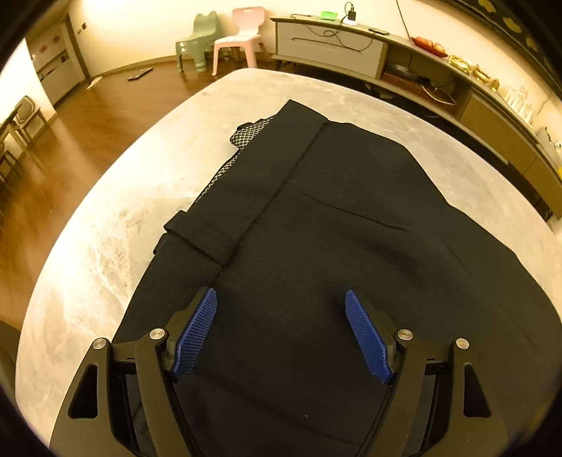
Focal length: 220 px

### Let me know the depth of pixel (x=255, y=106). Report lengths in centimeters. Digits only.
22.3

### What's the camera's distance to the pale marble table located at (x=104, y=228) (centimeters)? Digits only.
15.2

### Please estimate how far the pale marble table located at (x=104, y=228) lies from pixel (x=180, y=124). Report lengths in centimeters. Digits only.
14.6

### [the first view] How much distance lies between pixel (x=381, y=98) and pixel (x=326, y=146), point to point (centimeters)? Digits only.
130.4

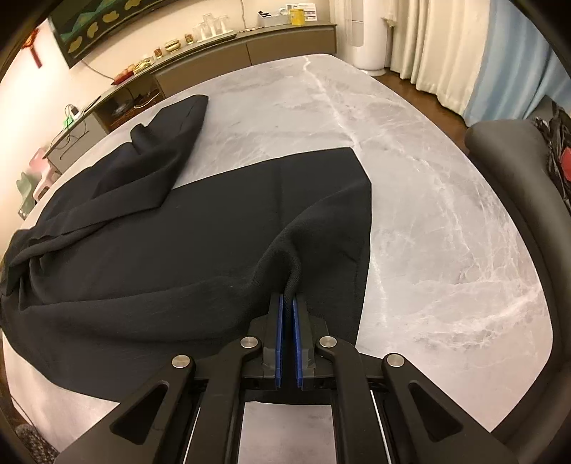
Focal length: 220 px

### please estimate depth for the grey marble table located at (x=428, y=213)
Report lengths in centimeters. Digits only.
15.7

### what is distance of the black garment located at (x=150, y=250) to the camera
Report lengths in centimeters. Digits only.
17.2

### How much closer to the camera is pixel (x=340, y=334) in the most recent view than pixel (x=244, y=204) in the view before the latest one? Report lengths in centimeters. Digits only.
2.2

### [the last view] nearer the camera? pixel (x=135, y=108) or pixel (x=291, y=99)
pixel (x=291, y=99)

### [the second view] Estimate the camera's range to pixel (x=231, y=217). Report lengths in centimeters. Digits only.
17.4

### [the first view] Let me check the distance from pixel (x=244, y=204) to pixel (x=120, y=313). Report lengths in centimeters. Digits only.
12.4

